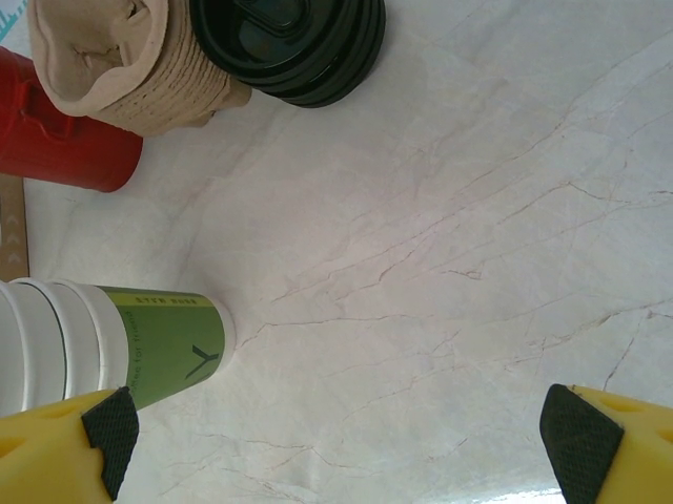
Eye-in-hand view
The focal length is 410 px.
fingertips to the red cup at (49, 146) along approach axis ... 23.9 cm
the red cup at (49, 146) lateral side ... Left
